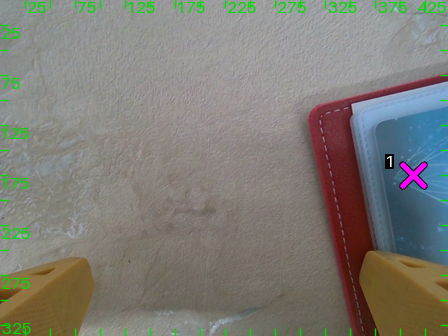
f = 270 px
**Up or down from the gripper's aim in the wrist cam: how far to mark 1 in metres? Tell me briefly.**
Around 0.033 metres up, I think.

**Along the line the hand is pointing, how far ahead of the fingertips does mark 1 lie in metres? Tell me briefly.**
Approx. 0.005 metres.

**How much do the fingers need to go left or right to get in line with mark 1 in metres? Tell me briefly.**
Just about 0.059 metres to the right.

